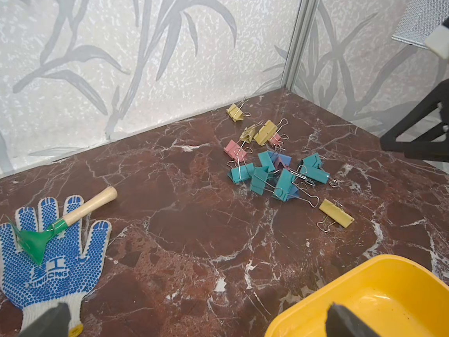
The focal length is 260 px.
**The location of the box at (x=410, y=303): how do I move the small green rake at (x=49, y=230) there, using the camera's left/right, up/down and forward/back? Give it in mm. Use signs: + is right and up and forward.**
[+486, -74, -59]

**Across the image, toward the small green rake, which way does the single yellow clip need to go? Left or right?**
left

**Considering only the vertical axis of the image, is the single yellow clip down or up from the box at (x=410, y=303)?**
up

